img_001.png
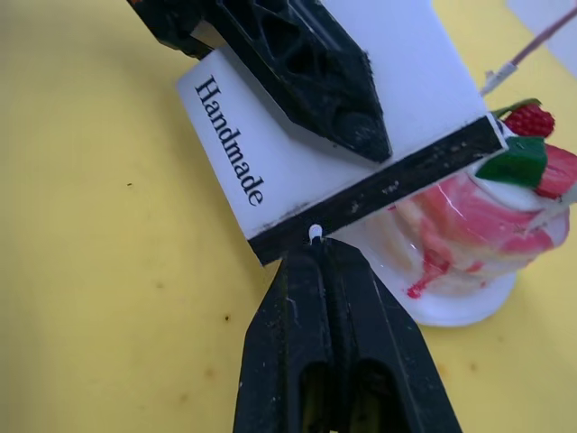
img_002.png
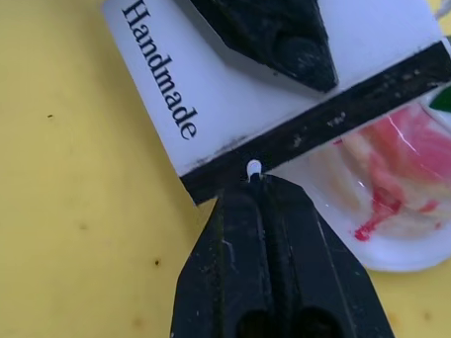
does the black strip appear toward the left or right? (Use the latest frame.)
right

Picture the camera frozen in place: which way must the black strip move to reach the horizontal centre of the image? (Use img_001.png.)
left

